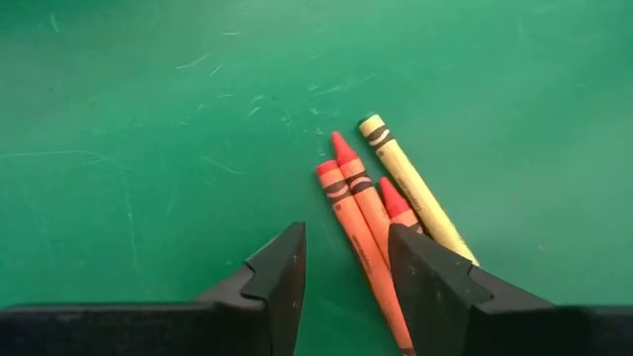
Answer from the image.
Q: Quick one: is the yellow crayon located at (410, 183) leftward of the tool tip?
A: nope
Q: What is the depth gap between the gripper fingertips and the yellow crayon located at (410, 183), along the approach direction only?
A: 1.3 centimetres
